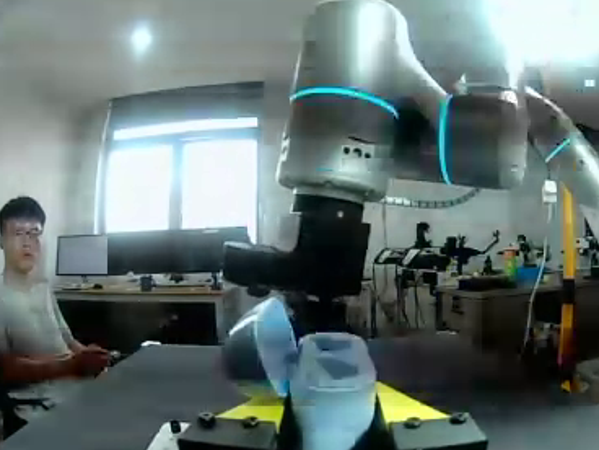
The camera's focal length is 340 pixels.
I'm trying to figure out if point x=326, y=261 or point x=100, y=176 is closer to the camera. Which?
Point x=326, y=261
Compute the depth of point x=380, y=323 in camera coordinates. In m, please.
~2.36 m
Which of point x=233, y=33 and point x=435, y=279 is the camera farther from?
Point x=233, y=33
